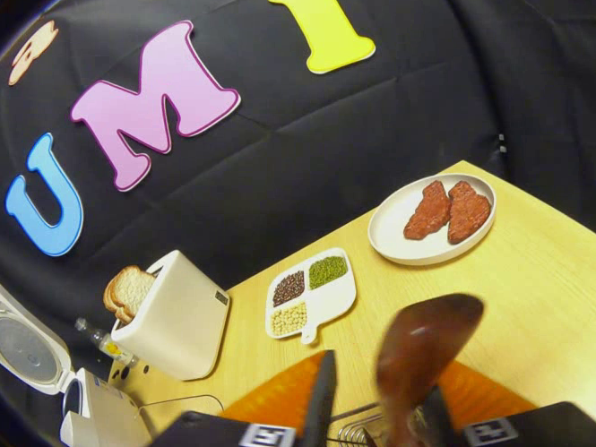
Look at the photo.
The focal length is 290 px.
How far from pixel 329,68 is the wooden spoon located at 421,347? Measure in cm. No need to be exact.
Around 62 centimeters.
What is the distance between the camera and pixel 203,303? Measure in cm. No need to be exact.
Around 48 centimeters.
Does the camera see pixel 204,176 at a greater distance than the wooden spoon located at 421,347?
Yes.
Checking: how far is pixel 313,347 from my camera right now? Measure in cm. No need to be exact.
Around 33 centimeters.
